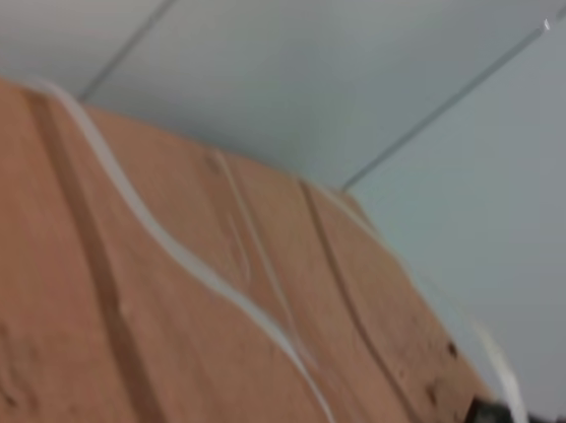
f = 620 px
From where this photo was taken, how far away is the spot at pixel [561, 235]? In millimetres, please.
687 millimetres.
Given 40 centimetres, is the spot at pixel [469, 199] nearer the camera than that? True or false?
False.
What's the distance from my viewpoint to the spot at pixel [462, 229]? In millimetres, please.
745 millimetres.
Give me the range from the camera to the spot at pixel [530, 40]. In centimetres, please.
70.7 centimetres.
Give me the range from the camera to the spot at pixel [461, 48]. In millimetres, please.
700 millimetres.
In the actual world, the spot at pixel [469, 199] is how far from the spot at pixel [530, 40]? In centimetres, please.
19.1 centimetres.
